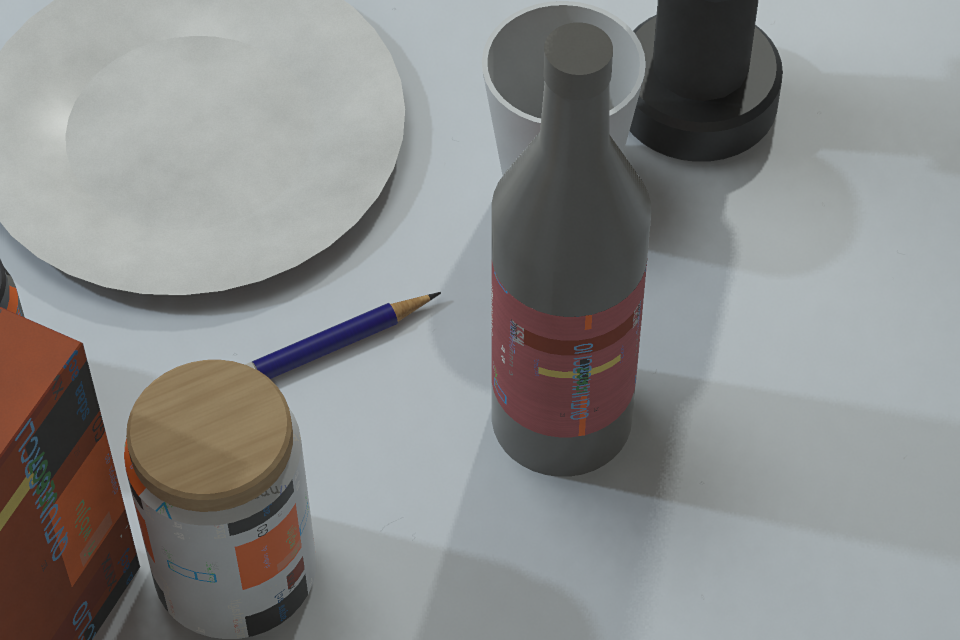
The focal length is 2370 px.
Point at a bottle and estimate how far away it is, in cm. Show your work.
Location: (568, 273)
Endpoints: (491, 249), (647, 249)
Size in pixels = 647 − 491 = 156 px
Actual size ≈ 7.4 cm
Distance = focal length × actual size ÷ size in pixels = 2370 × 7.4 ÷ 156 = 112.4 cm
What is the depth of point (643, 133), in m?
1.372
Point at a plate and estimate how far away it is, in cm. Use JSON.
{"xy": [192, 137], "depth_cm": 138.3}
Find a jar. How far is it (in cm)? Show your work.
Location: (221, 498)
Endpoints: (136, 513), (306, 485)
Size in pixels = √((306 − 136)² + (513 − 485)²) = 172 px
Actual size ≈ 8.2 cm
Distance = focal length × actual size ÷ size in pixels = 2370 × 8.2 ÷ 172 = 113.0 cm
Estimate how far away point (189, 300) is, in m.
1.323
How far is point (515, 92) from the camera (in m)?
1.333
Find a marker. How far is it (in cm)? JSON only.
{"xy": [337, 336], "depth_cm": 129.4}
